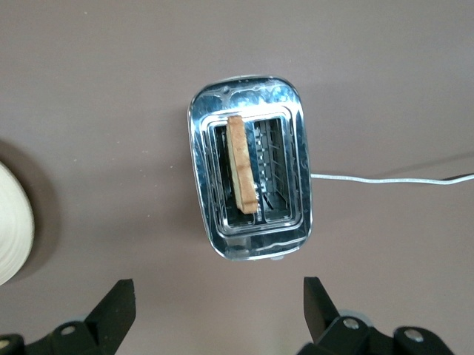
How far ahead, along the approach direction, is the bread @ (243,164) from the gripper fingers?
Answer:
17.6 centimetres
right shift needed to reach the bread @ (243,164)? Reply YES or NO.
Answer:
YES
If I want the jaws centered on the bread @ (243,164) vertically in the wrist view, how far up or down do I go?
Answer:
5.6 centimetres up
